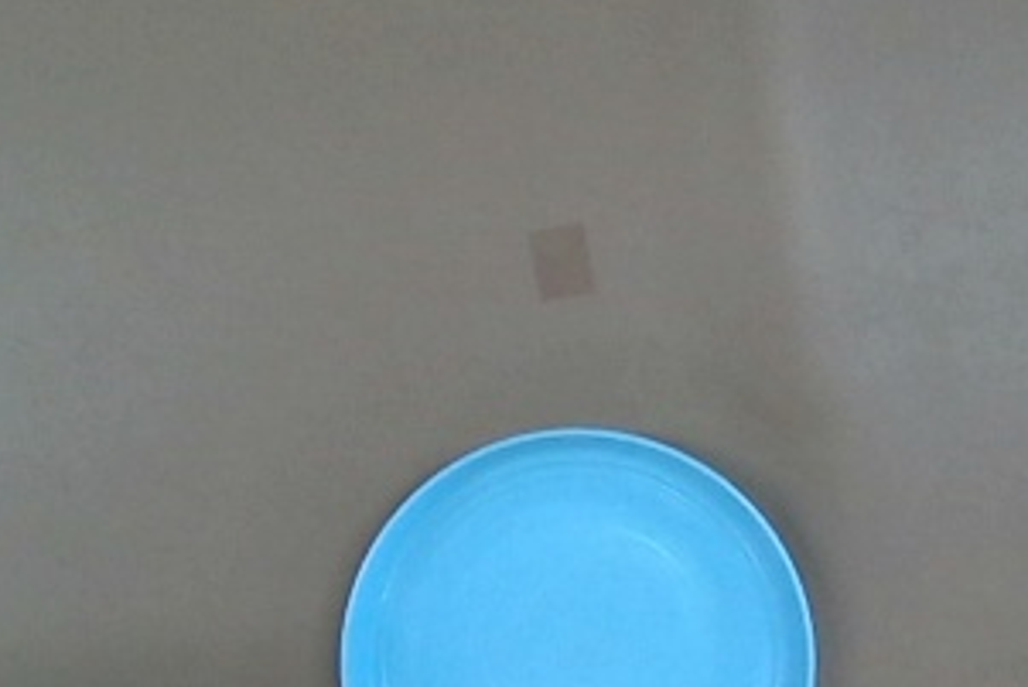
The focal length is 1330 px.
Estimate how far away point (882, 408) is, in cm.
56.6
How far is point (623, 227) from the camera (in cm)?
56.1
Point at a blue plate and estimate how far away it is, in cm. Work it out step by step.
Pixel: (575, 623)
Endpoints: (343, 663), (814, 663)
Size in the image = 814 - 343 = 471 px
Physical size ≈ 19.6 cm
Distance from the camera = focal length · physical size / size in the image = 1330 · 19.6 / 471 = 55.3 cm
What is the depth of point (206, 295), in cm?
56.4
